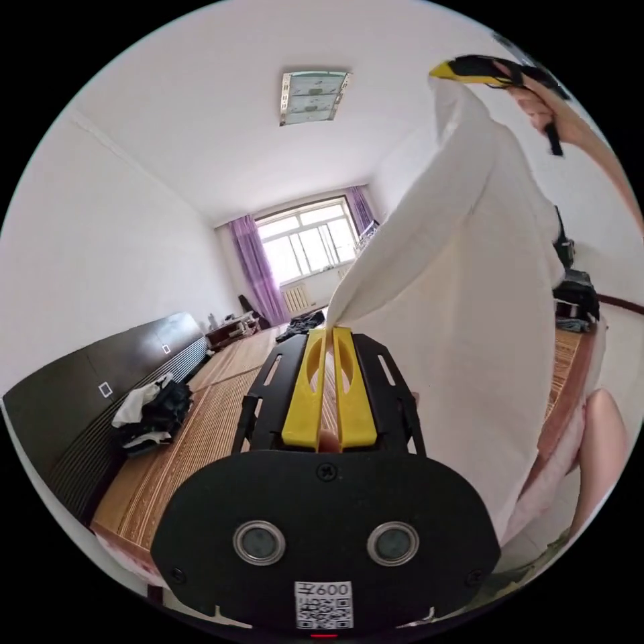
### Is the point at (171, 287) farther from the camera than the point at (229, 222)? Answer in JSON.
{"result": false}

### From the camera, how far is the point at (227, 439), in m? Answer in JSON.
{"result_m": 0.61}

### Quick one: depth of the point at (359, 219), in m? Answer in JSON.
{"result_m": 4.13}

### Between the point at (175, 247) and the point at (296, 225), which is nearer the lens? Answer in JSON.
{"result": "point at (175, 247)"}

